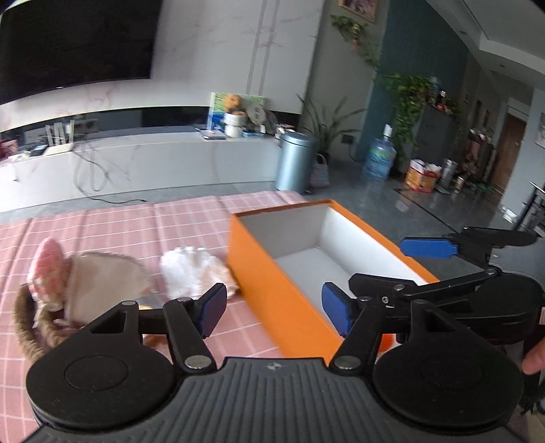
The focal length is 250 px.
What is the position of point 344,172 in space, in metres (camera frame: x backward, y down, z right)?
(-2.346, -0.547, 0.657)

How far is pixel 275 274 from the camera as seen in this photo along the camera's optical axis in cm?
28.7

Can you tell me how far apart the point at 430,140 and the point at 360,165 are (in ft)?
3.096

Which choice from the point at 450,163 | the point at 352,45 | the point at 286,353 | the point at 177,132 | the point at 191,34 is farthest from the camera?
the point at 450,163

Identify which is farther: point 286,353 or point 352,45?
point 352,45

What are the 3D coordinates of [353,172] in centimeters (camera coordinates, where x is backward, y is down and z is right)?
(-239.8, -55.7, 76.4)

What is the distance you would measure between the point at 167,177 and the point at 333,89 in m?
1.542

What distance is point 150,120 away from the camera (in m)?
1.431

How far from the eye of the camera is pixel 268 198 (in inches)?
26.97

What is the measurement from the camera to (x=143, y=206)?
54.9 cm

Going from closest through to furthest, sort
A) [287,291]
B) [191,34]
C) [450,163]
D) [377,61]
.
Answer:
[287,291], [191,34], [377,61], [450,163]

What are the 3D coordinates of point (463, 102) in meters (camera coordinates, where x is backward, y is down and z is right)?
(-2.851, -2.032, 2.993)

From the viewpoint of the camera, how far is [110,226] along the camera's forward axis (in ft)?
1.518

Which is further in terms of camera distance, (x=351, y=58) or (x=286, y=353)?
(x=351, y=58)

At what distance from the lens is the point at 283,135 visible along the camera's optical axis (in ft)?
5.202

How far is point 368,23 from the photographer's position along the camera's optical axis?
164.6 cm

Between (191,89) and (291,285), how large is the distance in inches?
64.59

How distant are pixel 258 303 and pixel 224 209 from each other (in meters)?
0.312

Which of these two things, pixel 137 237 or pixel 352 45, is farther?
pixel 352 45

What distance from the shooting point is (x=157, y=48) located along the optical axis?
116.4 centimetres

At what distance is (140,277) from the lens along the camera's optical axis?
350 mm

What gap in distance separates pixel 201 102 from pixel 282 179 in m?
0.777

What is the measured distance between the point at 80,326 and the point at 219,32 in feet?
5.785
